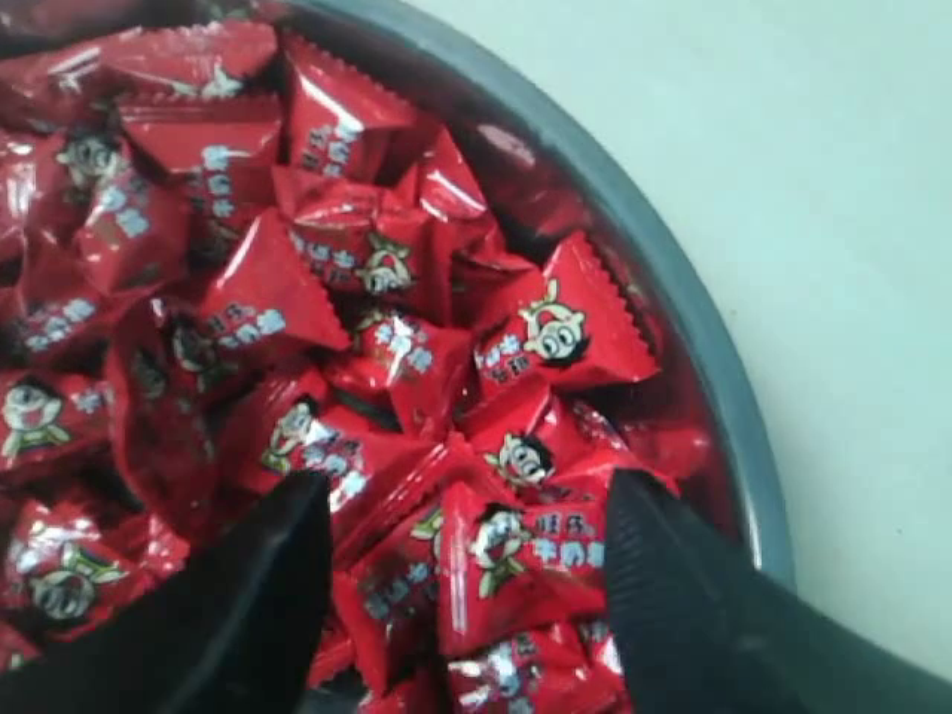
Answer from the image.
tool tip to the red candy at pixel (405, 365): 3cm
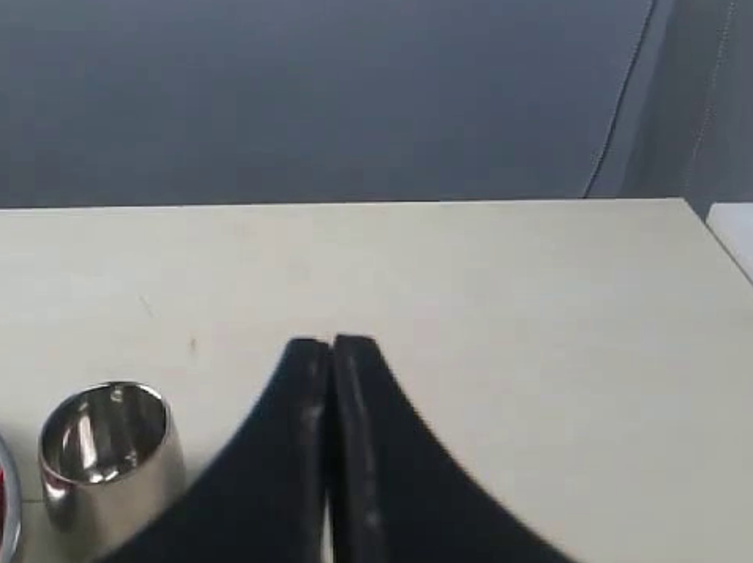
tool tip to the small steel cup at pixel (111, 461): 37cm
